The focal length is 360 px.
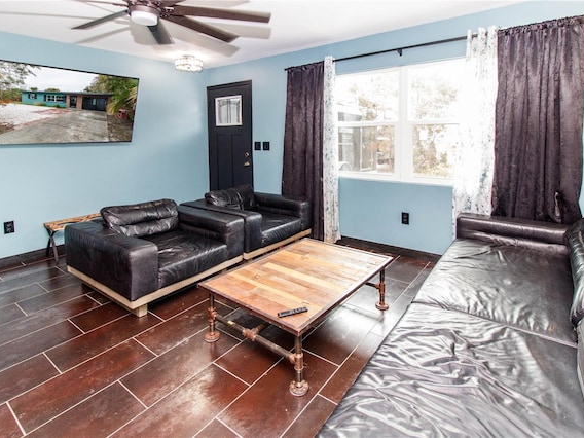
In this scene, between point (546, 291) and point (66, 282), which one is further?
point (66, 282)

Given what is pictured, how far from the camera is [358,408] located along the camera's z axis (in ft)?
3.84

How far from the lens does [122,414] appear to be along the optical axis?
175 cm

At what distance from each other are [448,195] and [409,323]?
92.6 inches

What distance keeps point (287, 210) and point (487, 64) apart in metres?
2.53

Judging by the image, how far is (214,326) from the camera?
8.00ft

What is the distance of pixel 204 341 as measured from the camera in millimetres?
2371

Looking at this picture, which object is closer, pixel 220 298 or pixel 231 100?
pixel 220 298

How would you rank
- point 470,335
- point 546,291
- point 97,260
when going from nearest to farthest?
point 470,335 < point 546,291 < point 97,260

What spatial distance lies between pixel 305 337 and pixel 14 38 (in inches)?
162

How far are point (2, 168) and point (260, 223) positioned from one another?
8.98 ft

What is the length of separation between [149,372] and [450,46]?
3.75 metres

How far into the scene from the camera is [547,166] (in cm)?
303

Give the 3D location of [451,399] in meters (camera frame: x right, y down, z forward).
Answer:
(0.54, 0.61, 1.21)

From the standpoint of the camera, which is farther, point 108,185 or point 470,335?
point 108,185

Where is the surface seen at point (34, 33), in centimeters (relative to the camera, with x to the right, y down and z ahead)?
(-264, -190, 366)

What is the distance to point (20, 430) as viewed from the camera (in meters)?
1.66

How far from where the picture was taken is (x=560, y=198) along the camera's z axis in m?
3.02

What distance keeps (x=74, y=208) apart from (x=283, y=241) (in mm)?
2546

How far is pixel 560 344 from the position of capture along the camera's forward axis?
1526mm

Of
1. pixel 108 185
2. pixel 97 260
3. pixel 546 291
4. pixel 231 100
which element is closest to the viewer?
pixel 546 291

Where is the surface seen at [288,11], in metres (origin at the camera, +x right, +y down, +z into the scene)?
(-0.03, -1.84, 3.16)

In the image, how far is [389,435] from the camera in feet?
3.47
